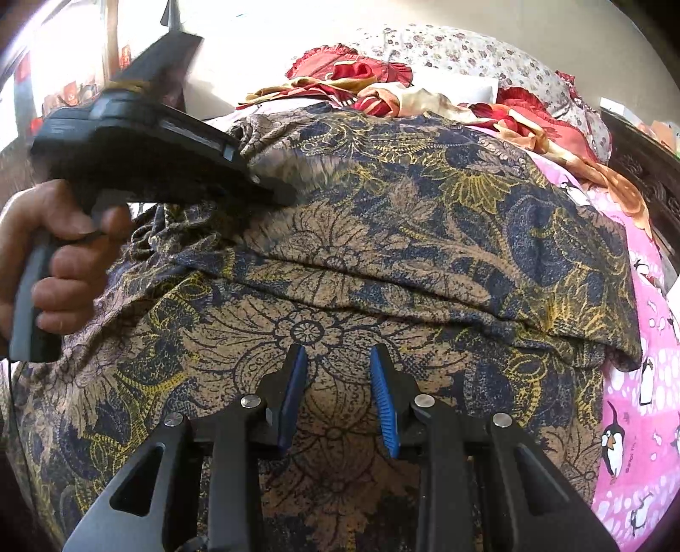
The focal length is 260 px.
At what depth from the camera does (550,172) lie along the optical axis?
216 mm

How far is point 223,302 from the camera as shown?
0.14 metres

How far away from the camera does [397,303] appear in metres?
0.13

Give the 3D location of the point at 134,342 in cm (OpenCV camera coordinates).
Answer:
(-13.0, 3.6, 12.4)

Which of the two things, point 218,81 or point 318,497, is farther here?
point 218,81

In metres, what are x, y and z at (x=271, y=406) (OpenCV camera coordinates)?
(-0.022, 0.039, 0.075)

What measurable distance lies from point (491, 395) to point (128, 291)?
0.24m

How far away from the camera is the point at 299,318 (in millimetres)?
135

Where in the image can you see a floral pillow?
(468, 51)

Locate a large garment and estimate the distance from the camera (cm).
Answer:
(425, 212), 16.8 cm

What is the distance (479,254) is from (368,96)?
0.34 m

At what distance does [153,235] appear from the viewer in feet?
0.61

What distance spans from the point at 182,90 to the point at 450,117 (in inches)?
72.17

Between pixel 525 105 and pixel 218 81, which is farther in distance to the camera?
pixel 218 81

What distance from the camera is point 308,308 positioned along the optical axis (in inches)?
5.51

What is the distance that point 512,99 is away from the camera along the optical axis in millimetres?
556

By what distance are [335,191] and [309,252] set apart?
2.62 inches

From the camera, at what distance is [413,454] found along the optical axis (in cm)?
6.2

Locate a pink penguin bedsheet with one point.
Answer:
(642,382)

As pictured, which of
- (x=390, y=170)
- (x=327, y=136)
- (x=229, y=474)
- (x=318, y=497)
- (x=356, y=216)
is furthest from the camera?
(x=327, y=136)
